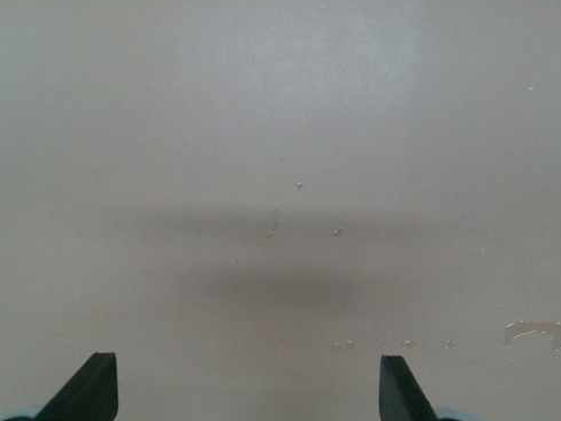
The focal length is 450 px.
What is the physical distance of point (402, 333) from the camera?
585 mm

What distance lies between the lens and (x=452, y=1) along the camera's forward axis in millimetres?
506

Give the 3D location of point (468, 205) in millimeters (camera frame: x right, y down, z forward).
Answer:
(232, -7, 550)

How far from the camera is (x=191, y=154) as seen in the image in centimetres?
55.2

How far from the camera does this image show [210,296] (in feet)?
1.92

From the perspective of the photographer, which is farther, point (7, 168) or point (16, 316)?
point (16, 316)

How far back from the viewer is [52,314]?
23.67 inches

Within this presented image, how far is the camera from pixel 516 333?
0.58 meters

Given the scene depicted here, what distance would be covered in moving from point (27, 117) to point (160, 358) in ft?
1.17

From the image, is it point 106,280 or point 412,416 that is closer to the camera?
point 412,416

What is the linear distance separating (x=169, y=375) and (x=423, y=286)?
0.36 m

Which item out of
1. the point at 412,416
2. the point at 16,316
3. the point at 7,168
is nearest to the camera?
the point at 412,416

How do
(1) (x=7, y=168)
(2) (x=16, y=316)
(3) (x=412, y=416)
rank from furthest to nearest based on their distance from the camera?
(2) (x=16, y=316), (1) (x=7, y=168), (3) (x=412, y=416)

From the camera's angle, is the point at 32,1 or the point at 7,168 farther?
the point at 7,168

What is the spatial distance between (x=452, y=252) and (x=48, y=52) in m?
0.56

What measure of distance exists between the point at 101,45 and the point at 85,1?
0.176ft

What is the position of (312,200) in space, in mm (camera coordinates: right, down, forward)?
(39, -12, 557)

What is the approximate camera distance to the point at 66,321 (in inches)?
23.70

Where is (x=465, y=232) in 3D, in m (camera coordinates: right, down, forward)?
(0.230, 0.028, 0.557)

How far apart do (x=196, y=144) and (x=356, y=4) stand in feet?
0.83

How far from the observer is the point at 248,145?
0.55 metres

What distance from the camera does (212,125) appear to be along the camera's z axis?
544mm

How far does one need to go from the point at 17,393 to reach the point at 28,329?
10.0cm
